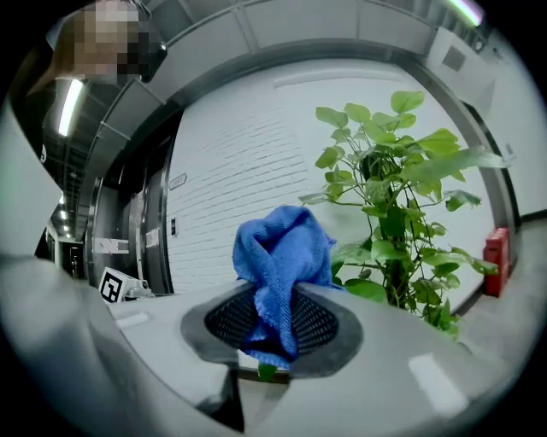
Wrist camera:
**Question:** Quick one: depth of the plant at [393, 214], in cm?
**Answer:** 26.9 centimetres

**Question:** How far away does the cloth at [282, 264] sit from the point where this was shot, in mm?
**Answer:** 93 millimetres

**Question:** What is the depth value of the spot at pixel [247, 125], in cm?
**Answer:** 100.3 centimetres

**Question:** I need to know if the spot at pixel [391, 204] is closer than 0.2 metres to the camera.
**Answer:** No

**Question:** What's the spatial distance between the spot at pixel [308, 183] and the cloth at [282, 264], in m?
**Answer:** 0.782 metres

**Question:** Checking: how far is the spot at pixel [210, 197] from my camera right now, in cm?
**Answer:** 96.0 centimetres

